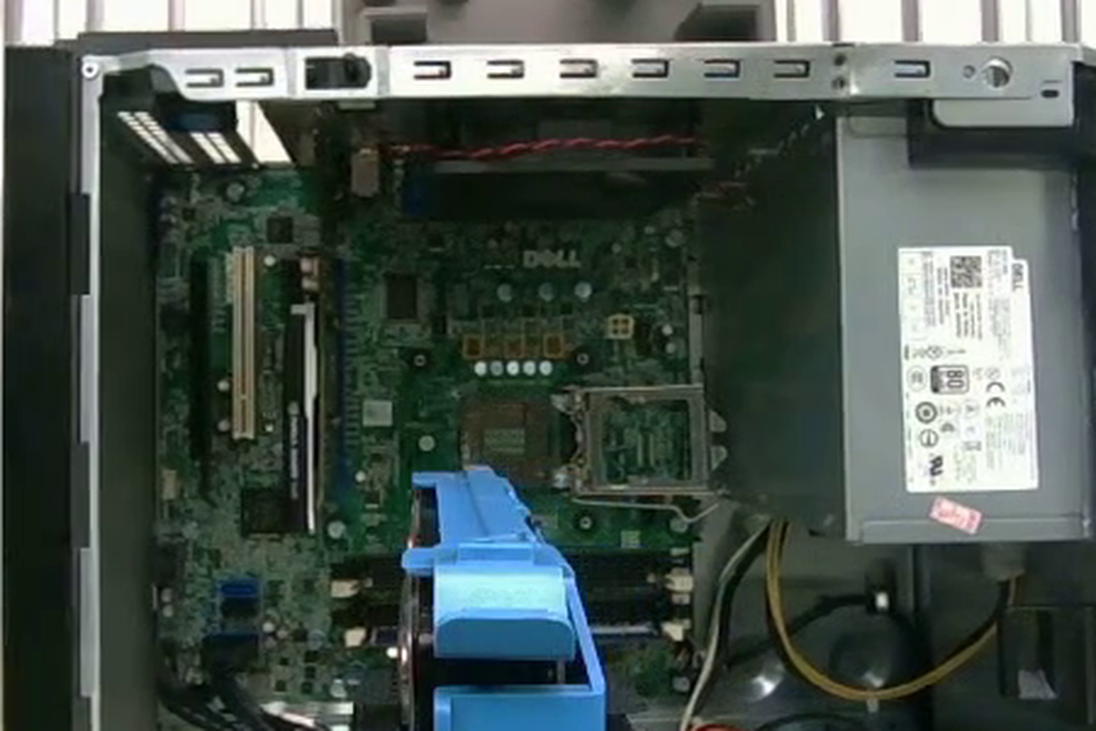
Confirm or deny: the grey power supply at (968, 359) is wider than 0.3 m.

Nope

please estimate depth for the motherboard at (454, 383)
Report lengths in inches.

17.4 in

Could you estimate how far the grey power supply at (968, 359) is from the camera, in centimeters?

30.4 cm

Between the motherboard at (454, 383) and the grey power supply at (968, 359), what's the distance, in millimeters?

211 mm

